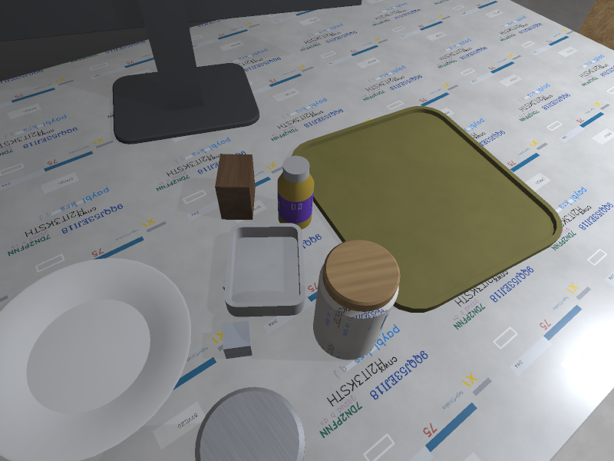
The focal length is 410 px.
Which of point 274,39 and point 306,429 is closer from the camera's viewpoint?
point 306,429

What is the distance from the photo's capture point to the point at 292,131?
0.63 meters

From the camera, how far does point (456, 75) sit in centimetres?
74.5

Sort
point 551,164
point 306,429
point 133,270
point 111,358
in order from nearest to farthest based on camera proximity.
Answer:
point 306,429 → point 111,358 → point 133,270 → point 551,164

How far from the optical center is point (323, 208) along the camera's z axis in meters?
0.53

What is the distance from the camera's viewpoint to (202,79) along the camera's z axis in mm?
690

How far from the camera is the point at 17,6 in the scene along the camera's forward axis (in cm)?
49.5

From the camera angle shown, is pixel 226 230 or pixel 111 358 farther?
pixel 226 230

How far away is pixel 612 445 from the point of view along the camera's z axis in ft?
3.16

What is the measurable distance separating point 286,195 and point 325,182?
4.45 inches

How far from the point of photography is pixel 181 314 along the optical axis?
42.4 cm

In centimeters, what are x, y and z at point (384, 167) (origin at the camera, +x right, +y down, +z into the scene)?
(11.3, -9.2, 58.9)

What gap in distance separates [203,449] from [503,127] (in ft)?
2.08

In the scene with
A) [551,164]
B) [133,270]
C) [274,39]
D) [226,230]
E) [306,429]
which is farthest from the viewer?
[274,39]

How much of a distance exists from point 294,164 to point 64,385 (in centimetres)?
31.9

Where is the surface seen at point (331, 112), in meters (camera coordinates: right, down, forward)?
(0.040, -0.193, 0.666)

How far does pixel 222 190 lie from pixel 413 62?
0.49m

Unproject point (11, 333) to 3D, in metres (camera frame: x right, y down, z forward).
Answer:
(-0.298, 0.104, 0.410)

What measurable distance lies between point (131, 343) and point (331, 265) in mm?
231

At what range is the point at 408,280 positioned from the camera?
476 millimetres

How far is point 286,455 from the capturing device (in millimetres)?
269

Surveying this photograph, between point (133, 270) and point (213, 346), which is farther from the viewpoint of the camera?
point (133, 270)

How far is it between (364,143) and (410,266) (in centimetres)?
22.1
